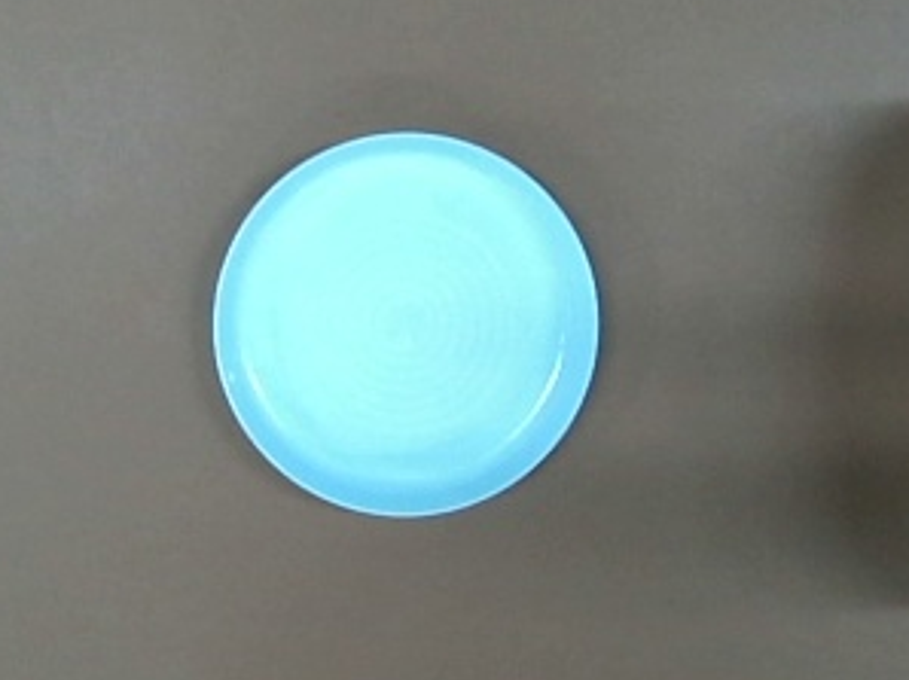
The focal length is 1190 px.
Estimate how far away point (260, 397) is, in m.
0.582
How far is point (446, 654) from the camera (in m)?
0.602
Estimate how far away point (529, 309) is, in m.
0.582
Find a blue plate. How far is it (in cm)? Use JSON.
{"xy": [407, 321], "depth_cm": 58.3}
